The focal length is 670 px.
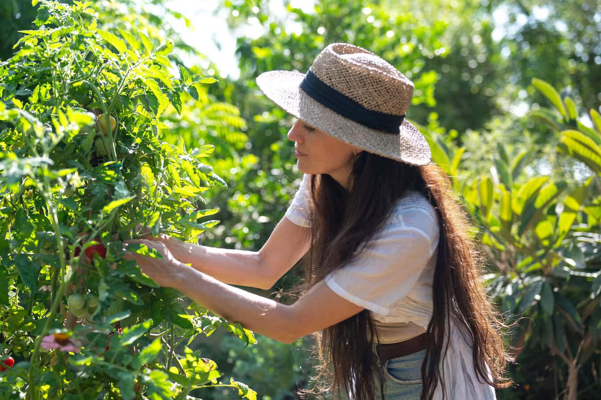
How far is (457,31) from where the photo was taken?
48.7 feet

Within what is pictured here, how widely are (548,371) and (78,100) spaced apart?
3.74 m

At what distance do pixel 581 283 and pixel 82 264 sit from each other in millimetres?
3190

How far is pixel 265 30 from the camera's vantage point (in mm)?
5672

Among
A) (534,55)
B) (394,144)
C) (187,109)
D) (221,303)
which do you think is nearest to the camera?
(221,303)

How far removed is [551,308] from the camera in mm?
3279

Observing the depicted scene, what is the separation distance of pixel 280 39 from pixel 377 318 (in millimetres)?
3884

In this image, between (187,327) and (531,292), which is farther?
(531,292)

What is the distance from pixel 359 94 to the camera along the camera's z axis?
1.64 meters

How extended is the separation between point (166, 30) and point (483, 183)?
7.05 ft

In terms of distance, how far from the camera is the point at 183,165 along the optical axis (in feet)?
4.58

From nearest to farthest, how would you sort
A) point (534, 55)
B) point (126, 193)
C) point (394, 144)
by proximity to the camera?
point (126, 193)
point (394, 144)
point (534, 55)

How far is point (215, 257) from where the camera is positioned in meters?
1.77

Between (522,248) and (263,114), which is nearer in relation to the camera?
(522,248)

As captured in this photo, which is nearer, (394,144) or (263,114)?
(394,144)

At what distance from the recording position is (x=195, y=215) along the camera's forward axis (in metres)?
1.42

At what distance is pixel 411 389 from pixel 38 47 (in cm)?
118

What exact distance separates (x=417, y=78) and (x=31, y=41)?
560 centimetres

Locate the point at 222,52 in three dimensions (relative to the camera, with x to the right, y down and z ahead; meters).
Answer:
(-1.34, -2.53, 11.50)

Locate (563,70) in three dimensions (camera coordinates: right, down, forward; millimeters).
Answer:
(5430, -2664, 13736)

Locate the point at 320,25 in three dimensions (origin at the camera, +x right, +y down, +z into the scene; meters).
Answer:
(0.16, -1.39, 5.29)

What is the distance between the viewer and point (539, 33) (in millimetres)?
14188

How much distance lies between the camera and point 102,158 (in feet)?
4.43
